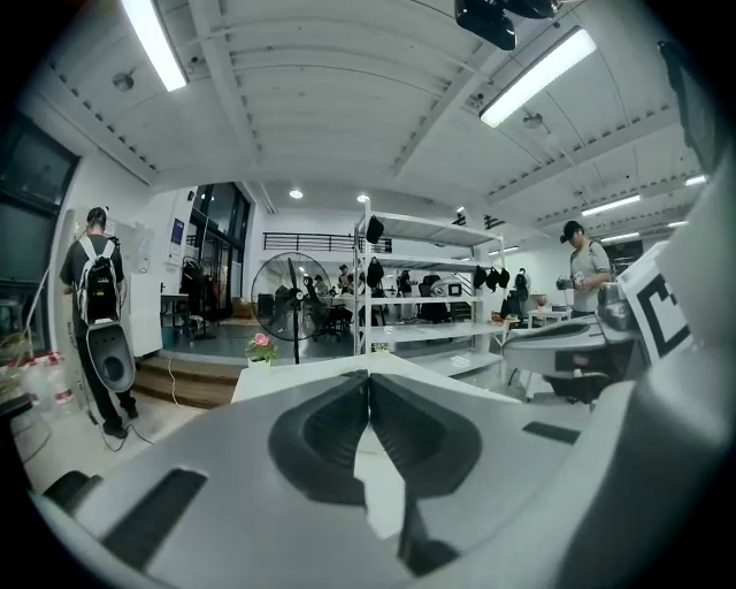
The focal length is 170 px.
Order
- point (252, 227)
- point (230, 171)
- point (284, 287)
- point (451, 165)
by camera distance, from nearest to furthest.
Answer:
point (284, 287) → point (230, 171) → point (451, 165) → point (252, 227)

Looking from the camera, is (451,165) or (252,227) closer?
(451,165)

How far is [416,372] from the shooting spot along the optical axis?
0.652 metres

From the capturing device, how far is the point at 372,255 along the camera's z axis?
156.6 centimetres

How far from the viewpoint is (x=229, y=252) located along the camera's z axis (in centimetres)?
464.9

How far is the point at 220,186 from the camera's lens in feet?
11.869

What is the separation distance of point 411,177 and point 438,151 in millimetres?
579

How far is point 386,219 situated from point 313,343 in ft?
7.141

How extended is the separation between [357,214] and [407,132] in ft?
20.883

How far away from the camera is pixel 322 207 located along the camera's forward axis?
7.288 m

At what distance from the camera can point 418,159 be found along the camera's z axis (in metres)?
1.981

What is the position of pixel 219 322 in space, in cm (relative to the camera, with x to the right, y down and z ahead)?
(-390.2, 83.4, 372.4)

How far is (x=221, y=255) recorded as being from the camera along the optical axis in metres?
4.189

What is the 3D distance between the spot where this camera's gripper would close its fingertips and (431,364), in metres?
2.271

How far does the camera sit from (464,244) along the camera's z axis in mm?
2506

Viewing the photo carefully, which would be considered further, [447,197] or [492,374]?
[447,197]

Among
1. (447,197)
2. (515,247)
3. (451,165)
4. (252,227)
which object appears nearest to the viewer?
(451,165)

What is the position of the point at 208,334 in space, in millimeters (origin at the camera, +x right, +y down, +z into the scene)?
(-2990, 815, 2554)

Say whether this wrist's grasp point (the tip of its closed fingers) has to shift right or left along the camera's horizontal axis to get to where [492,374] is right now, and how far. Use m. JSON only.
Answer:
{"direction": "right", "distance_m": 1.636}

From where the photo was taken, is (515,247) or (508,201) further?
(515,247)

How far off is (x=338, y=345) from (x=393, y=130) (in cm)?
296.8

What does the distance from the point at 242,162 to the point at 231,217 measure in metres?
4.152

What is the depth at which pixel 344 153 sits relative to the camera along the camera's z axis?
74.56 inches

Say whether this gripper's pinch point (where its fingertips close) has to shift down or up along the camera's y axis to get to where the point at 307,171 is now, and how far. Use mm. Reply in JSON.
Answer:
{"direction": "up", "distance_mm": 1575}

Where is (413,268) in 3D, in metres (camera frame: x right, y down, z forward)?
(0.642, -0.314, 2.365)

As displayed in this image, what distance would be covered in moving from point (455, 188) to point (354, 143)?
1832 mm

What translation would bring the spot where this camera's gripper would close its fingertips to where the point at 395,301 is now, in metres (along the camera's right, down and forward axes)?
(0.254, 0.050, 1.518)
